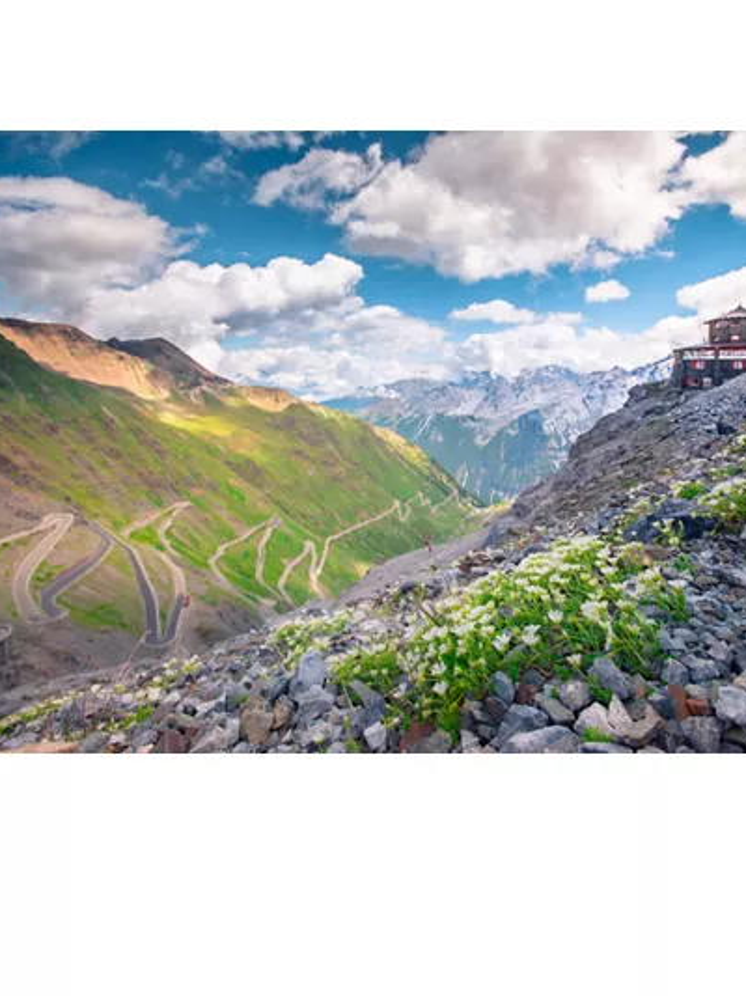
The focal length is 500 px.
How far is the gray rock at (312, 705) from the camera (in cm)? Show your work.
Edge pixels: (314, 685), (313, 721)
Real size ≈ 20.8 cm
Size in the image = sqrt((314 - 313)^2 + (721 - 685)^2) = 36 px
Distance from the camera = focal length * real size / size in the image = 500 * 20.8 / 36 = 288.9 cm
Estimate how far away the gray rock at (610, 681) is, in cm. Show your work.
Edge pixels: (593, 663), (631, 696)
Real size ≈ 24.0 cm
Size in the image = sqrt((631 - 593)^2 + (696 - 663)^2) = 50 px
Distance from the camera = focal length * real size / size in the image = 500 * 24.0 / 50 = 240.0 cm
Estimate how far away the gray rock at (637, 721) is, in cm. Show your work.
Edge pixels: (607, 720), (661, 720)
Real size ≈ 23.4 cm
Size in the image = 661 - 607 = 54 px
Distance from the camera = focal length * real size / size in the image = 500 * 23.4 / 54 = 216.7 cm
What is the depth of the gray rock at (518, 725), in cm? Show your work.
Edge pixels: (492, 745), (539, 708)
Real size ≈ 27.3 cm
Size in the image = sqrt((539 - 492)^2 + (745 - 708)^2) = 60 px
Distance from the camera = focal length * real size / size in the image = 500 * 27.3 / 60 = 227.5 cm
